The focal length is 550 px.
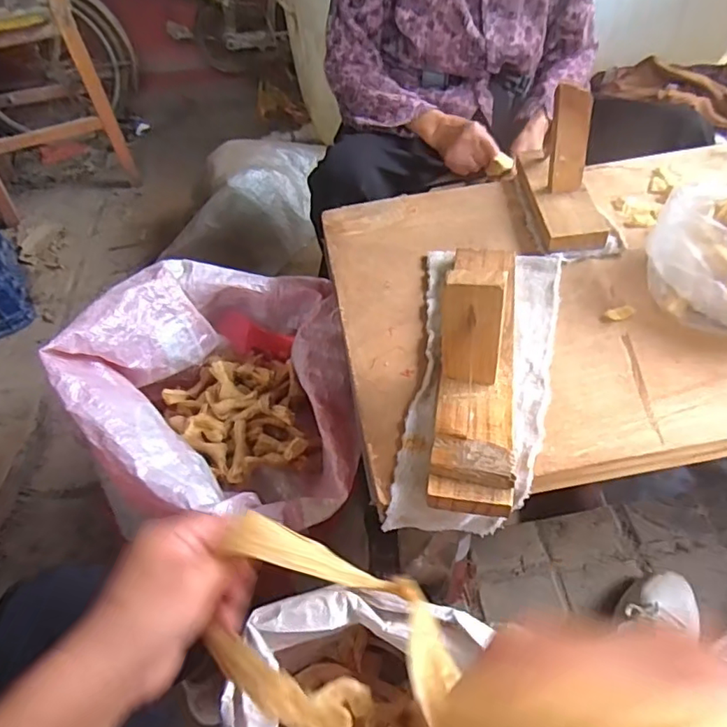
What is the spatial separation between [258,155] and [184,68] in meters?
0.955

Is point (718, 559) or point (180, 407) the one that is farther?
point (718, 559)

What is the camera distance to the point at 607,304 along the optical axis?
20.77 inches

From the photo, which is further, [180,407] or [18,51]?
[18,51]

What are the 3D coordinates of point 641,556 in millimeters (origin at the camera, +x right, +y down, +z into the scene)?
(416, 289, 827)

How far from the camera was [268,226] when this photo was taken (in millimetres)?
1276

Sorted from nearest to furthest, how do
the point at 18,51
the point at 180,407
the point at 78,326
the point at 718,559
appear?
the point at 78,326 < the point at 180,407 < the point at 718,559 < the point at 18,51

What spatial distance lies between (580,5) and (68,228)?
1.337 metres

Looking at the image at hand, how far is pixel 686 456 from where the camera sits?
42.7cm

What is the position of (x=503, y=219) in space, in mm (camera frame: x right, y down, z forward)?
(159, -163, 627)

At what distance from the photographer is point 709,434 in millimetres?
425

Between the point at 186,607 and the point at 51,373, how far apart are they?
31.5 centimetres

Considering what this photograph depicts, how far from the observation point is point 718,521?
85.2 centimetres

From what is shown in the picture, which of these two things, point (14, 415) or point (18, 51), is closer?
point (14, 415)

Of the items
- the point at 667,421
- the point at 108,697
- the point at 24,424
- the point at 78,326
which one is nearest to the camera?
the point at 108,697

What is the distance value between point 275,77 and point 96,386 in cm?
164.6

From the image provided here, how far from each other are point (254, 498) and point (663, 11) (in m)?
1.525

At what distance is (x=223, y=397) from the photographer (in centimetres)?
65.3

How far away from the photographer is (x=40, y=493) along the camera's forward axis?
1006 millimetres

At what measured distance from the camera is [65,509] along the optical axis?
0.996 m

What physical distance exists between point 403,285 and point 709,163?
420 millimetres

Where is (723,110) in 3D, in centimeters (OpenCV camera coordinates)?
(68.5, -48.1, 105.0)

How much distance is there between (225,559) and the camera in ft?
1.122
